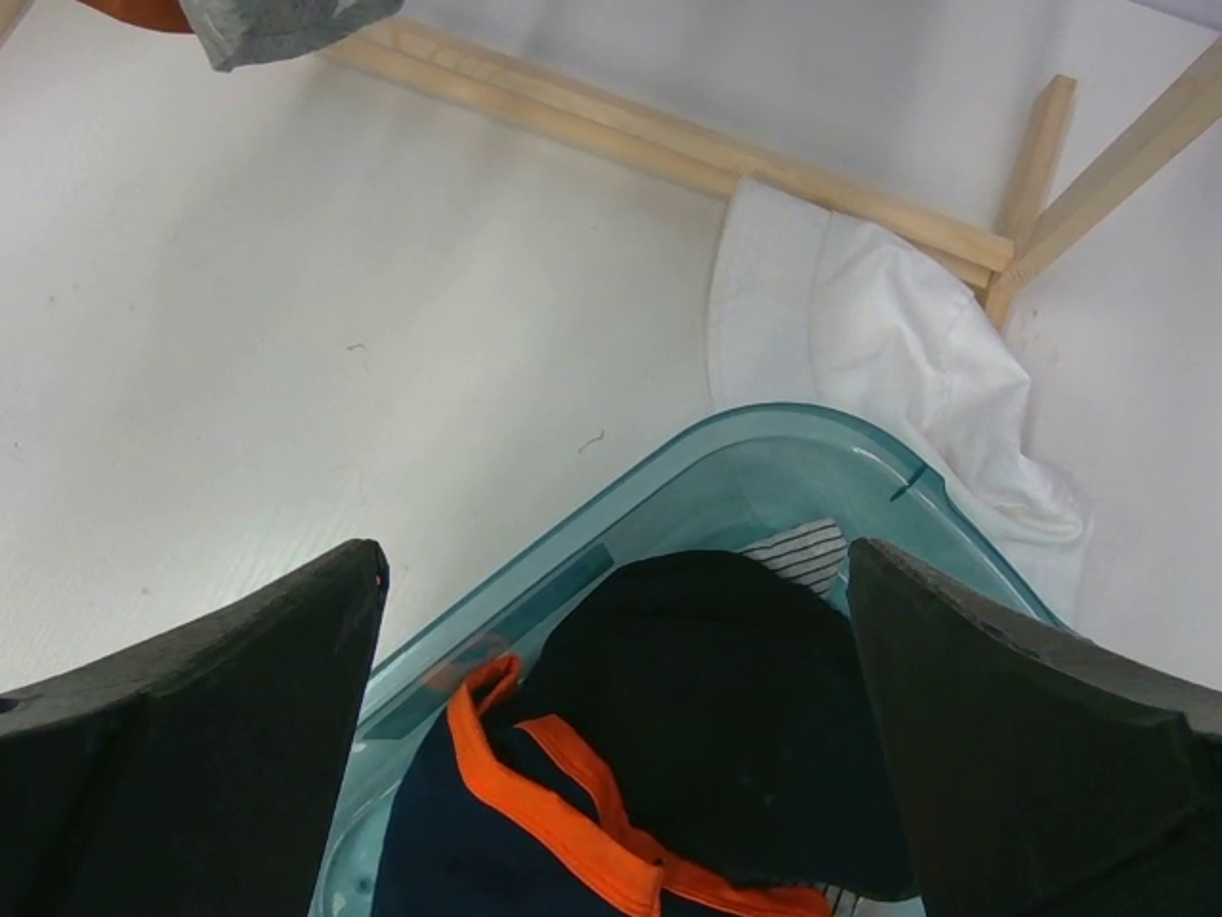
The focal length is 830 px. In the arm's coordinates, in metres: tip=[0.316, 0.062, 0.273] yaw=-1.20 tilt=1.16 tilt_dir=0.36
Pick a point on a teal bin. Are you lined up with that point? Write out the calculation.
Teal bin: at (778, 467)
Spot straight below the gripper: (600, 636)
Offset right in the picture ≈ 0.077 m
Offset up in the picture ≈ 0.071 m
Picture right, in the arm's axes = (cos(yaw), sin(yaw)) = (cos(-1.20), sin(-1.20)) = (0.362, -0.932)
Picture up, in the arm's axes = (-sin(yaw), cos(yaw)) = (0.932, 0.362)
Move = offset right × picture right + offset up × picture up = 0.077 × (0.362, -0.932) + 0.071 × (0.932, 0.362) = (0.094, -0.046) m
Goal = tip + move = (0.316, 0.062) + (0.094, -0.046) = (0.410, 0.016) m
Length of the move = √(0.094² + (-0.046)²) = 0.105 m
Lined up (within 0.02 m)? 0.105 ≥ 0.02, so no
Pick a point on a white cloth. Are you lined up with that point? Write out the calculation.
White cloth: at (852, 329)
Spot straight below the gripper: (600, 636)
Offset right in the picture ≈ 0.126 m
Offset up in the picture ≈ 0.153 m
Picture right, in the arm's axes = (cos(yaw), sin(yaw)) = (cos(-1.20), sin(-1.20)) = (0.362, -0.932)
Picture up, in the arm's axes = (-sin(yaw), cos(yaw)) = (0.932, 0.362)
Move = offset right × picture right + offset up × picture up = 0.126 × (0.362, -0.932) + 0.153 × (0.932, 0.362) = (0.188, -0.062) m
Goal = tip + move = (0.316, 0.062) + (0.188, -0.062) = (0.504, 0.000) m
Length of the move = √(0.188² + (-0.062)²) = 0.198 m
Lined up (within 0.02 m)? 0.198 ≥ 0.02, so no
